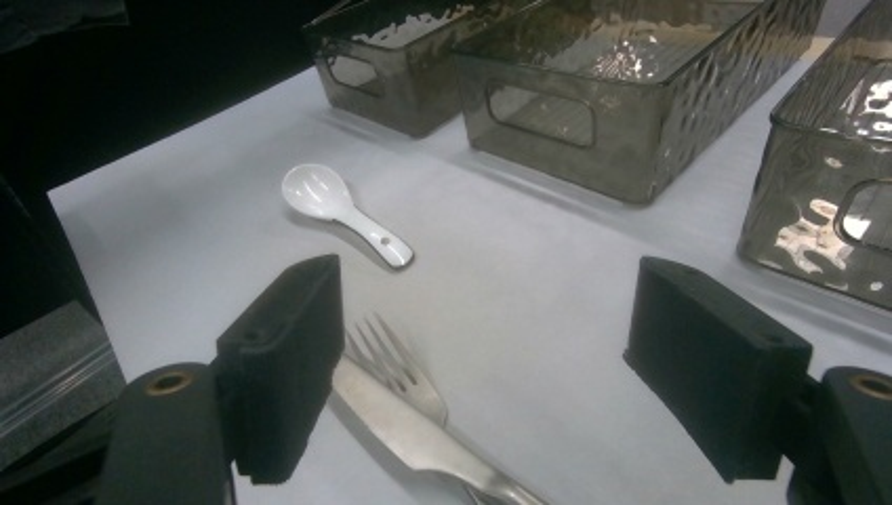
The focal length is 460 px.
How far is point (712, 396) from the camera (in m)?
0.076
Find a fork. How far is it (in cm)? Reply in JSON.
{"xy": [388, 362], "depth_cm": 22.7}
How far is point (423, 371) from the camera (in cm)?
22.0
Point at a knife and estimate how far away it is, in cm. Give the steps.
Position in the image: (419, 442)
Opposite edges: (414, 470), (443, 431)
Size in pixels = sqrt((443 - 414)^2 + (470 - 431)^2) = 49 px
Actual size ≈ 1.8 cm
Depth = focal length * actual size / size in pixels = 460 * 1.8 / 49 = 16.9 cm
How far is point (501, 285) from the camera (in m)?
0.250
